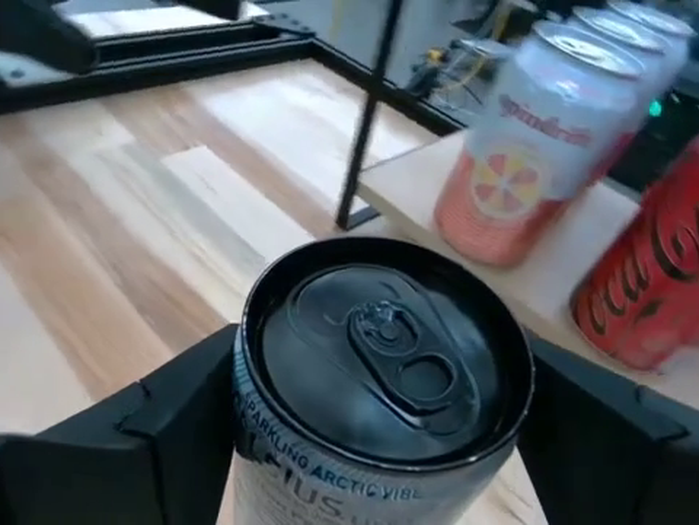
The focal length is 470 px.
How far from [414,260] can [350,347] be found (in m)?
0.027

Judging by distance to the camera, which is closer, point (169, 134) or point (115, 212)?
point (115, 212)

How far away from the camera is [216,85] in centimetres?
46.6

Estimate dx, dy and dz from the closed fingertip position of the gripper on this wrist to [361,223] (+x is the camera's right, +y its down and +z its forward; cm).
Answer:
(0.3, -4.9, 25.4)

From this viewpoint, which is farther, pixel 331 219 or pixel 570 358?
pixel 331 219

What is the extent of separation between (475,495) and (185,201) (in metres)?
0.300

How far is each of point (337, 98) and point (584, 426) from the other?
1.566 ft

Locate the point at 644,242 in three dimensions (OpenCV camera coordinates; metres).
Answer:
(0.136, -0.009, 0.223)

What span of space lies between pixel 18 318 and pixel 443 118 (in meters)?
0.409

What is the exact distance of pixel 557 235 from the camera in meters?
0.329

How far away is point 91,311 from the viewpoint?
25.6 cm

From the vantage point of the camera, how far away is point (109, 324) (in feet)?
0.829

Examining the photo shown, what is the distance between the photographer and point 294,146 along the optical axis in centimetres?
42.0

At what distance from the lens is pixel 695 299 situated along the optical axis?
0.702ft

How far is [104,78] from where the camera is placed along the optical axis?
40.1 centimetres

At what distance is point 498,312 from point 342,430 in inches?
1.62

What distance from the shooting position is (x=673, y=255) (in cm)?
21.3

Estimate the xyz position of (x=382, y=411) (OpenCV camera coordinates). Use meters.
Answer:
(0.005, 0.025, 0.081)

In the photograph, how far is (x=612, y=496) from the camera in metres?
0.069

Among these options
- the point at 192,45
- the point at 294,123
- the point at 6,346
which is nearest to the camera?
the point at 6,346

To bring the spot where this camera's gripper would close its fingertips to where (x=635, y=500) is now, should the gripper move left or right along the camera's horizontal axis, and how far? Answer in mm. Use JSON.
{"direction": "right", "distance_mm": 33}

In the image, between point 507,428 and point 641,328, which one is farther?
point 641,328

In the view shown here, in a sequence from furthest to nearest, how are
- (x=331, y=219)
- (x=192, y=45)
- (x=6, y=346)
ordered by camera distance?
(x=192, y=45), (x=331, y=219), (x=6, y=346)

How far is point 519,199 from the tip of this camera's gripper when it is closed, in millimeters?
173

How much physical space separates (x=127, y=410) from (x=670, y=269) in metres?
0.231

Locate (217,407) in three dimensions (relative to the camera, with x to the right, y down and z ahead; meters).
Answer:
(-0.023, 0.026, 0.082)

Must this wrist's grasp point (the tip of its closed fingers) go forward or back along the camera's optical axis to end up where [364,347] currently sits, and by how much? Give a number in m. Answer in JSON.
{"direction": "back", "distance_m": 0.021}
